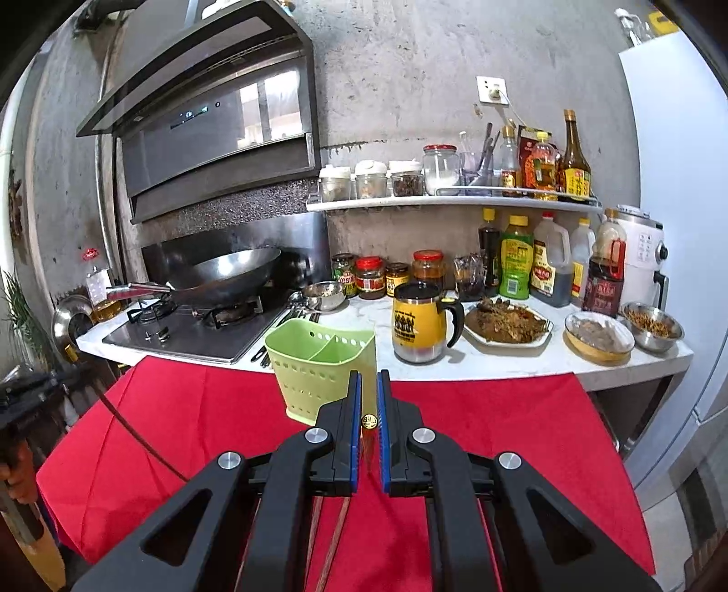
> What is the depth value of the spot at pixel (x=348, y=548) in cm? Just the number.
21.3
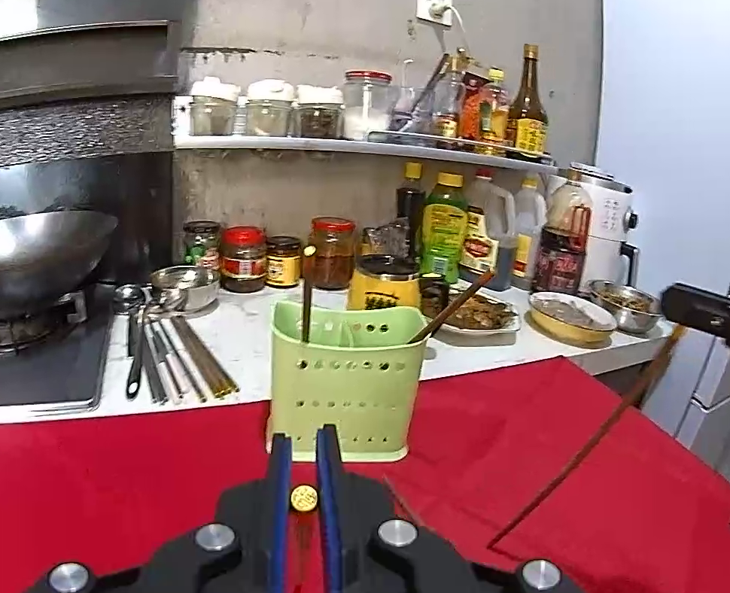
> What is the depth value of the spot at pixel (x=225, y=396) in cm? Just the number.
51.4
